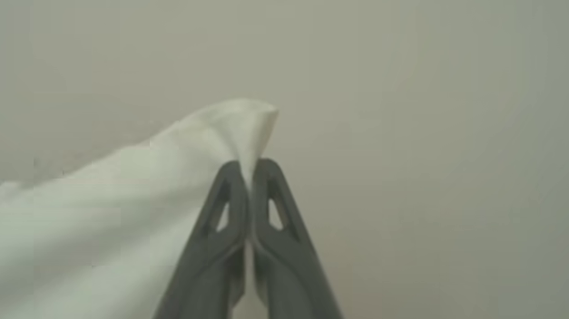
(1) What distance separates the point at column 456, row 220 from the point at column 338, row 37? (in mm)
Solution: 203
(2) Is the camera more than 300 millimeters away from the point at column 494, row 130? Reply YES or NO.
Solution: YES
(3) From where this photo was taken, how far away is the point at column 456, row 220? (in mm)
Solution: 419
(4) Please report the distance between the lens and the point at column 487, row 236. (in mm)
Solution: 416
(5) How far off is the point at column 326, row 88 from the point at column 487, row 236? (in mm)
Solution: 204
